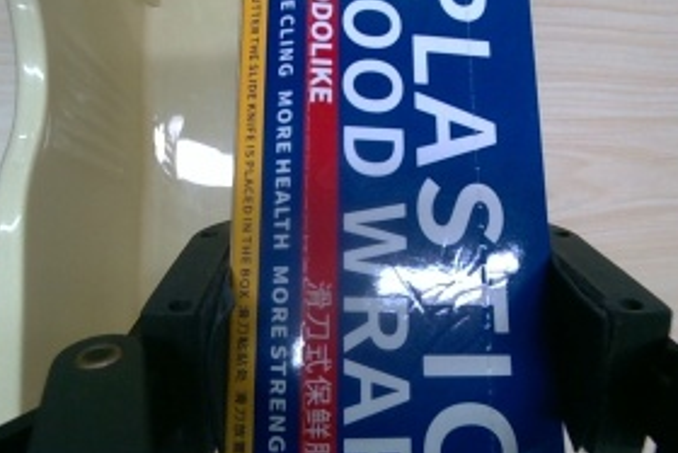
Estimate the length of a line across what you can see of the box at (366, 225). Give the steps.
Actual size ≈ 5.6 cm
Opposite edges: (233, 225), (546, 225)
Size in the image = 546 - 233 = 313 px
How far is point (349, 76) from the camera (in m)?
0.098
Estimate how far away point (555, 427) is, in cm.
8.6
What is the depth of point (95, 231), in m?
0.235
